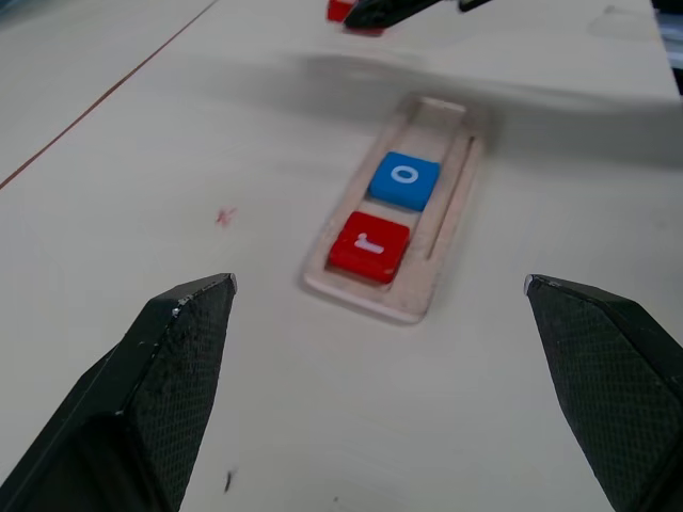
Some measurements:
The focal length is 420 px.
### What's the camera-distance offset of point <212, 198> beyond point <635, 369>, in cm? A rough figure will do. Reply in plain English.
With point <635, 369> set to zero depth, point <212, 198> sits at 15 cm.

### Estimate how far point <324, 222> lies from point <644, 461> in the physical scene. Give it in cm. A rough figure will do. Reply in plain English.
The segment joining point <644, 461> and point <324, 222> has a length of 16 cm.

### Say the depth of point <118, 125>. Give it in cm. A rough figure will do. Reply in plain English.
The distance between the lens and point <118, 125> is 25 cm.

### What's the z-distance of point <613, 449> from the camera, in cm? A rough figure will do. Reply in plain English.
From the viewpoint of this photo, point <613, 449> is 7 cm away.

